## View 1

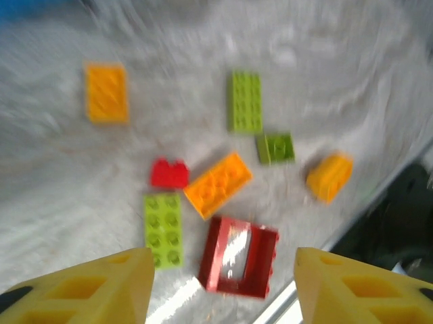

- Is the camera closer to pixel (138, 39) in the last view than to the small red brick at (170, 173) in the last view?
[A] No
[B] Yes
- A
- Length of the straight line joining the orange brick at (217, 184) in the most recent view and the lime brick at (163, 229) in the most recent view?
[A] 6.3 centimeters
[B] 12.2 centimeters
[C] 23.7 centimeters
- A
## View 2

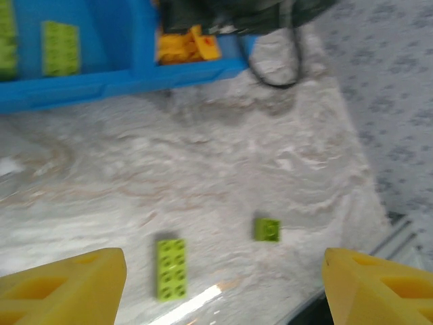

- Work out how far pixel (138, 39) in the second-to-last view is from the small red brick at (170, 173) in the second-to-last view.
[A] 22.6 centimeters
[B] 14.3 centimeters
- B
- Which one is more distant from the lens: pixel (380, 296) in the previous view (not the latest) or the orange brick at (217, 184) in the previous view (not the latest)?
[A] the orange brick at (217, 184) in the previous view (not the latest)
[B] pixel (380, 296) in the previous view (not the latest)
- A
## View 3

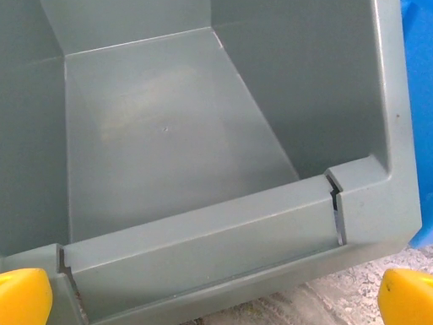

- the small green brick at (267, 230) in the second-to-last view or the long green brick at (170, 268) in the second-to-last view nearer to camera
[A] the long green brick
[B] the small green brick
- A
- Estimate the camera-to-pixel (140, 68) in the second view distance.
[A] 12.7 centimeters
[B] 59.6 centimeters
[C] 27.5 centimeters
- C
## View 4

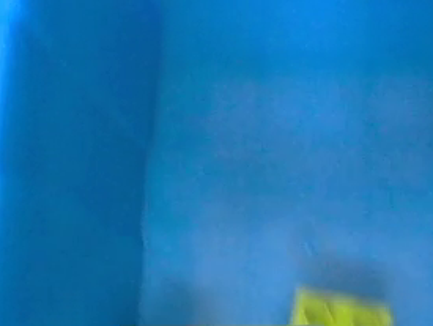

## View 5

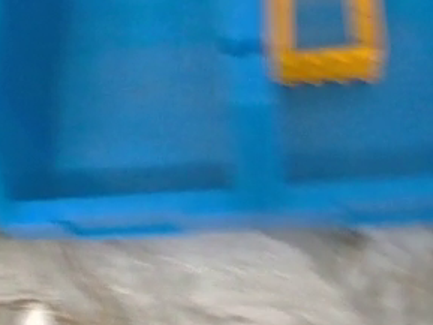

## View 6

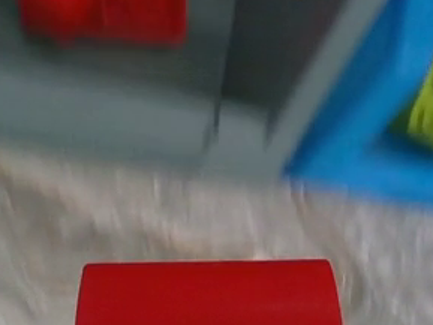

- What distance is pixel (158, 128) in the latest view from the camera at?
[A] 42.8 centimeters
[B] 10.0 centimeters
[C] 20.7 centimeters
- C
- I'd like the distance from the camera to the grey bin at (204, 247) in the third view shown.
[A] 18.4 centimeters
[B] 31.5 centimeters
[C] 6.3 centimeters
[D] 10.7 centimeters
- D
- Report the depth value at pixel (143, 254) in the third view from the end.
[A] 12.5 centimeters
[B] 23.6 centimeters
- B
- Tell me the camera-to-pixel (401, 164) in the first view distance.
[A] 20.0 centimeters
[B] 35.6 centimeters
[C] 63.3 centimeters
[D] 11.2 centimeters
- B
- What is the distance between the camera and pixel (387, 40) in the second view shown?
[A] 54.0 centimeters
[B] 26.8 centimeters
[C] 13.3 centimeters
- A
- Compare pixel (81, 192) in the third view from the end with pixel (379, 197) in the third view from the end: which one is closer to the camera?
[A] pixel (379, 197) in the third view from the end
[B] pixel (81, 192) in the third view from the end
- B
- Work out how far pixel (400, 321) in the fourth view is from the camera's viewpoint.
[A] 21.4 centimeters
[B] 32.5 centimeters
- A
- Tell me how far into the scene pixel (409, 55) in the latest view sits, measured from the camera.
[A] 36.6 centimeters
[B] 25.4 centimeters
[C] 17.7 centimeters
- C
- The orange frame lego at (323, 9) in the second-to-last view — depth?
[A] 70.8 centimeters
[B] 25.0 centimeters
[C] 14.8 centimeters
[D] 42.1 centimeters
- D
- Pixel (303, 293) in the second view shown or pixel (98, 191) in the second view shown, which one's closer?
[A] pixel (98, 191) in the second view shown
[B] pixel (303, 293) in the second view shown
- A
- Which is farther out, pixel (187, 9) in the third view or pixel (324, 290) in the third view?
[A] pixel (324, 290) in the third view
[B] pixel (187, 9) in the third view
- B
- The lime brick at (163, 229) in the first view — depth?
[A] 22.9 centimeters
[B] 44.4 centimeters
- A
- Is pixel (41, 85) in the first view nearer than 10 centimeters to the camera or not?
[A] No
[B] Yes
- A
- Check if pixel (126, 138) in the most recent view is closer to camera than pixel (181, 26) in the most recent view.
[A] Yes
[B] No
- A
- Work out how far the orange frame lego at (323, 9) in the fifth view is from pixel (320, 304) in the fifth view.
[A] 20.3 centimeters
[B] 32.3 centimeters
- A
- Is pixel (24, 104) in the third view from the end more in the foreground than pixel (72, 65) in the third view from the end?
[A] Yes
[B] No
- A
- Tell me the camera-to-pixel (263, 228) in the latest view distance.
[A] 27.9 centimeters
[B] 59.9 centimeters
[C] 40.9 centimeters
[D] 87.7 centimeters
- A
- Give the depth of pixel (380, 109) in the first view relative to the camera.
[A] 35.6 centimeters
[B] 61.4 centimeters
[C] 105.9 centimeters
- A
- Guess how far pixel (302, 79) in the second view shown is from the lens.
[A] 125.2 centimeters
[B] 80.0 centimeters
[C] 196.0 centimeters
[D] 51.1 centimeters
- D
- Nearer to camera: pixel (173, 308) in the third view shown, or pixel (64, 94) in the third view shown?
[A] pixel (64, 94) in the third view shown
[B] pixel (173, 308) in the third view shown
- B
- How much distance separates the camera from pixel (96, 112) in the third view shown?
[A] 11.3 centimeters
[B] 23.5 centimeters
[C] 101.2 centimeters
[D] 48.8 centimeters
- B
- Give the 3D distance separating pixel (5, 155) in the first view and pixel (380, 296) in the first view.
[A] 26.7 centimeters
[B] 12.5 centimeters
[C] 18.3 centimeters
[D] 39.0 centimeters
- A
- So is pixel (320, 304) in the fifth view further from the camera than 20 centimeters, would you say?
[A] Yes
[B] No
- A
